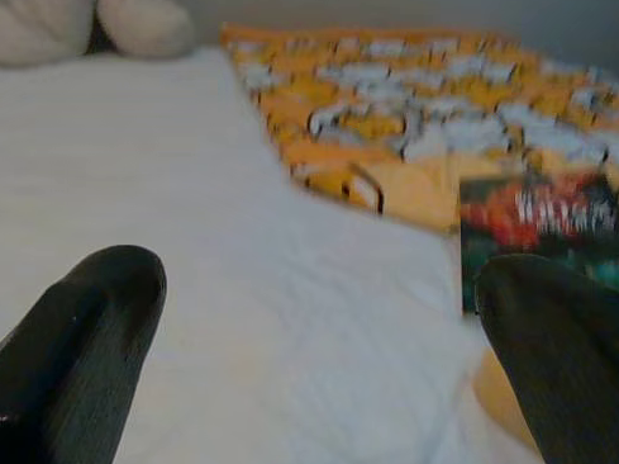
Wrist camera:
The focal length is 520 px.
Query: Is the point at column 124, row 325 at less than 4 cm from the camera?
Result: no
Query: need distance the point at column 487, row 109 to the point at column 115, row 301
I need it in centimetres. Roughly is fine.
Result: 86 cm
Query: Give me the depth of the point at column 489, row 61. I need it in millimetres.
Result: 1100 mm
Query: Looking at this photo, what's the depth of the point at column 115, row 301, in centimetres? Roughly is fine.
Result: 8 cm
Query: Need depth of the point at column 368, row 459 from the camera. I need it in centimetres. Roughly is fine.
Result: 32 cm
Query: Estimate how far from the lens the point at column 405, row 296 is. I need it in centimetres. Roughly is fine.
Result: 44 cm
